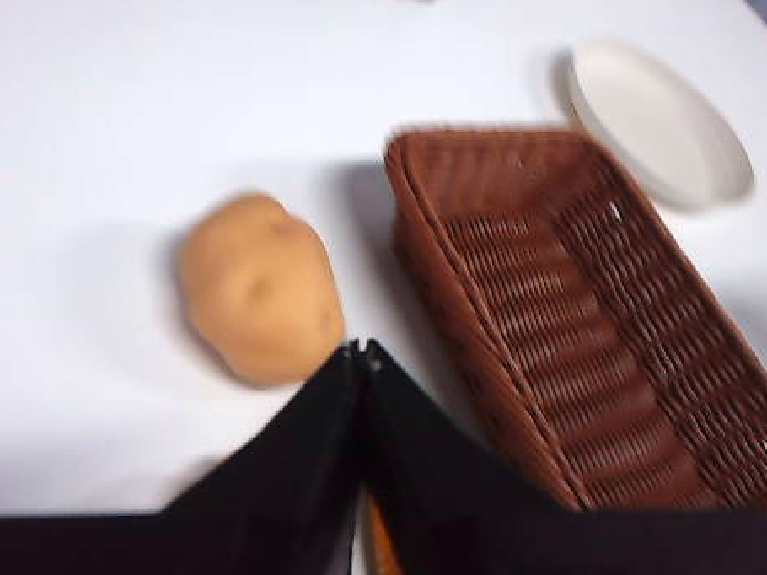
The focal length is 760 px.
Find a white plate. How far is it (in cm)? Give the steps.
Location: (658, 120)
Endpoints: (573, 46), (734, 203)
Size in pixels = sqrt((734 - 573)**2 + (203 - 46)**2) = 225 px
True size ~ 19.5 cm
Distance from the camera = focal length * true size / size in pixels = 760 * 19.5 / 225 = 65.9 cm
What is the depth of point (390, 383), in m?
0.112
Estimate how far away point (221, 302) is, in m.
0.314
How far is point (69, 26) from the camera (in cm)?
44.0
